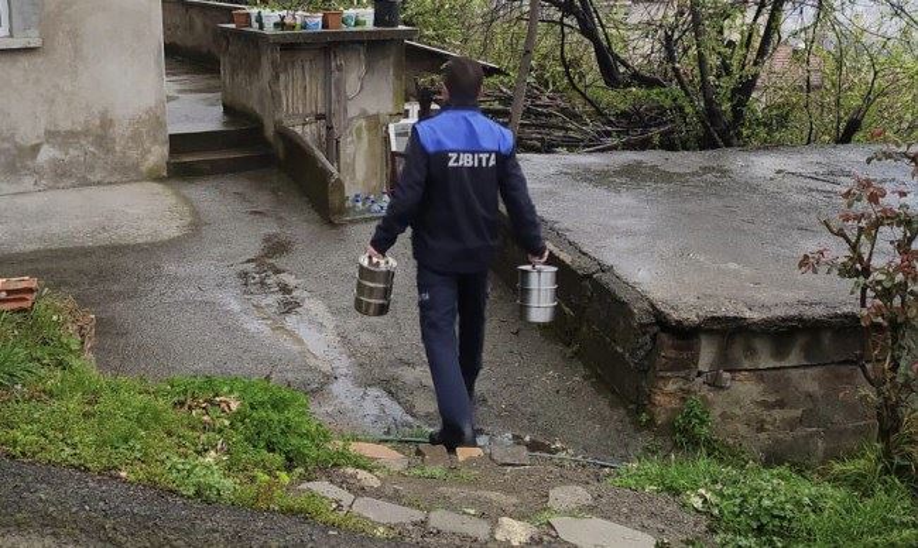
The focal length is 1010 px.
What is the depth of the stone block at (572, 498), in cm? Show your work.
Edge pixels: (546, 504), (592, 498)
Real size ≈ 20.8 cm
Apparent size = √((592 - 546)² + (504 - 498)²) = 46 px
Distance = focal length × real size / apparent size = 1010 × 20.8 / 46 = 456.7 cm
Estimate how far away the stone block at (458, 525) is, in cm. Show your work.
Edge pixels: (427, 517), (491, 531)
Real size ≈ 26.3 cm
Apparent size = √((491 - 427)² + (531 - 517)²) = 66 px
Distance = focal length × real size / apparent size = 1010 × 26.3 / 66 = 402.5 cm
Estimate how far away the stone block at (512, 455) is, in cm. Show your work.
Edge pixels: (489, 456), (530, 456)
Real size ≈ 20.2 cm
Apparent size = 530 - 489 = 41 px
Distance = focal length × real size / apparent size = 1010 × 20.2 / 41 = 497.6 cm
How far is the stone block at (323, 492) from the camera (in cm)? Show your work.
Edge pixels: (302, 483), (351, 504)
Real size ≈ 22.5 cm
Apparent size = √((351 - 302)² + (504 - 483)²) = 53 px
Distance = focal length × real size / apparent size = 1010 × 22.5 / 53 = 428.8 cm
